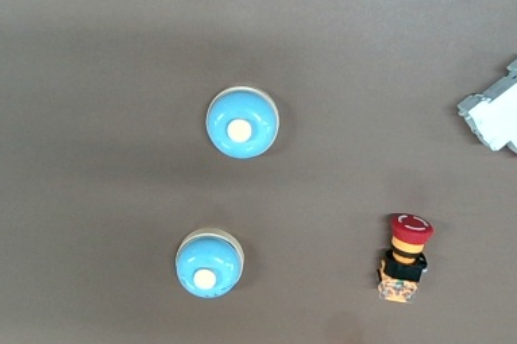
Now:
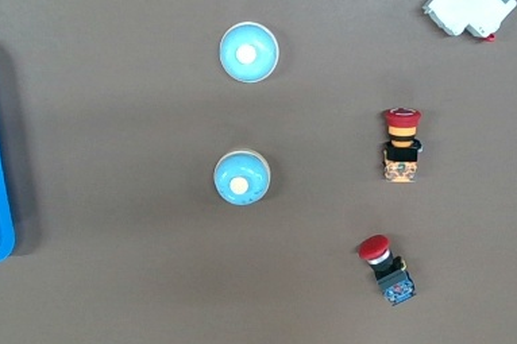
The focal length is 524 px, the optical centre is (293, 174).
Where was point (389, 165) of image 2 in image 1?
[386, 280]
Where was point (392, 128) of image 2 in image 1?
[396, 241]
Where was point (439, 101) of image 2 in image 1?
[455, 214]
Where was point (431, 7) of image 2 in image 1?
[471, 113]
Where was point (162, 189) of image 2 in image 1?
[110, 259]
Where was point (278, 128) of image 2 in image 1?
[262, 213]
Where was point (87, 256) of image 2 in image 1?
[5, 320]
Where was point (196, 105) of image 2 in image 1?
[167, 170]
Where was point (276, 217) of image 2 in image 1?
[241, 311]
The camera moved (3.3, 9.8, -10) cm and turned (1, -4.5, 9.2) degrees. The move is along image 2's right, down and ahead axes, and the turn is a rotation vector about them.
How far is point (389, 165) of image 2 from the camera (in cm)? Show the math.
In image 1: (386, 280)
Lens distortion: small
Corrected for the turn = (386, 280) rotated by (-1, 4.5, -9.2) degrees = (446, 272)
Shift in y = 272 − 165 = 107 px
Pixels from centre = 272 − 174 = 98 px
Depth = (focal length × move down − pixels from centre × move ahead) ÷ shift = (524 × 9.8 − 98 × (-10)) ÷ 107 = (5135.2 − (-980)) ÷ 107 = 6115.2 ÷ 107 = 57.2 cm
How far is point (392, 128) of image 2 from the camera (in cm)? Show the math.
In image 1: (396, 241)
Lens distortion: small
Corrected for the turn = (396, 241) rotated by (-1, 4.5, -9.2) degrees = (450, 231)
Shift in y = 231 − 128 = 103 px
Pixels from centre = 231 − 174 = 57 px
Depth = (focal length × move down − pixels from centre × move ahead) ÷ shift = (524 × 9.8 − 57 × (-10)) ÷ 103 = (5135.2 − (-570)) ÷ 103 = 5705.2 ÷ 103 = 55.4 cm
